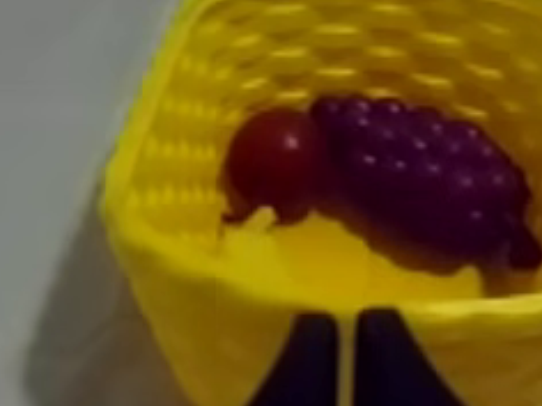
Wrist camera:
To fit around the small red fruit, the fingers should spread 1.7 inches.
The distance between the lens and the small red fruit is 16.1 inches.
